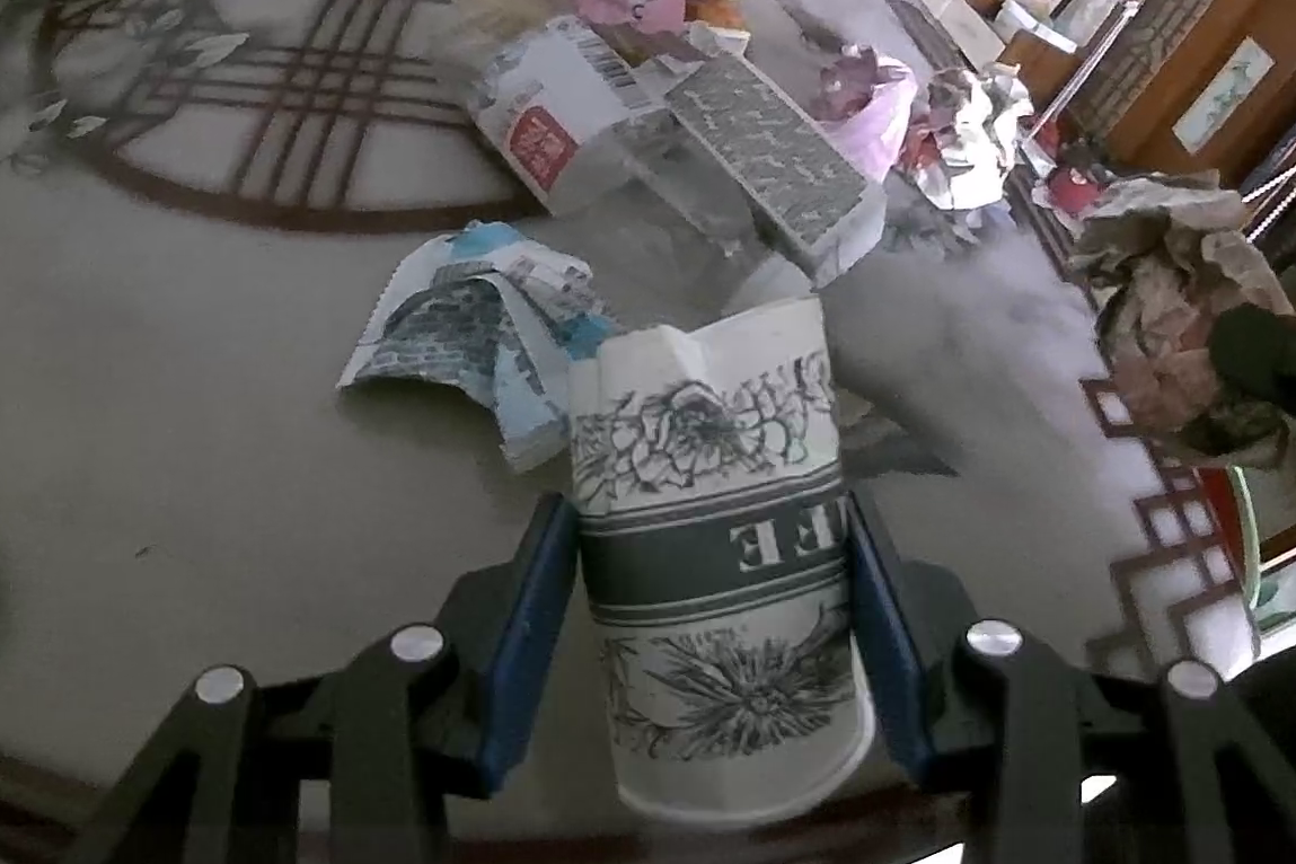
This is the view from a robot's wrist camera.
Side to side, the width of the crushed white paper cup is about 1.7 inches.
